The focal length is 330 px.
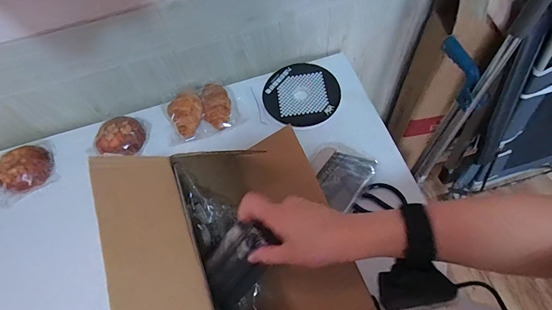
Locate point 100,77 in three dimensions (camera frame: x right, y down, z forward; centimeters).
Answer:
(-37.5, -16.5, 71.9)

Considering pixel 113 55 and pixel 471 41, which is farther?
pixel 471 41

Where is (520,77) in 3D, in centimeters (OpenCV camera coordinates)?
(54.9, -17.4, 74.1)

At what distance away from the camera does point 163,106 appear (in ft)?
2.518

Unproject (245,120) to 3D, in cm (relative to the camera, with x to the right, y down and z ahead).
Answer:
(-6.8, -7.9, 75.9)

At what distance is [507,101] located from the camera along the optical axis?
31.21 inches

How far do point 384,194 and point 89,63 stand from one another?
25.44 inches

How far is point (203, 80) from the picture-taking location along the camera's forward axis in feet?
2.624

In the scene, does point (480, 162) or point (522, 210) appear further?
point (480, 162)

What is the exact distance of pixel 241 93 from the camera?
80.0 cm

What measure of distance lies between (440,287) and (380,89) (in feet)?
2.612

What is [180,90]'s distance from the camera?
0.798 m

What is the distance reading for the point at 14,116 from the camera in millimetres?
749

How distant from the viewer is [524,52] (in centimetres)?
69.1

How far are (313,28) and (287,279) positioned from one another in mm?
567

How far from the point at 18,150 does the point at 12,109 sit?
91 millimetres

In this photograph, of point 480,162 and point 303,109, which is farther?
point 480,162

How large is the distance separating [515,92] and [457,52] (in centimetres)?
21.8

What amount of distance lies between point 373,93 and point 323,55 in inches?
10.90

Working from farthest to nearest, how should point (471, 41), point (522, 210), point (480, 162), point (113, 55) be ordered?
point (480, 162) > point (471, 41) > point (113, 55) > point (522, 210)

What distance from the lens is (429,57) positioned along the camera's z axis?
886 millimetres

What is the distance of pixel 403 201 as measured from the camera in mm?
661

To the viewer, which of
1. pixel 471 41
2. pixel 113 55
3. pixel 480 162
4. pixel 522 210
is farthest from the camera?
pixel 480 162
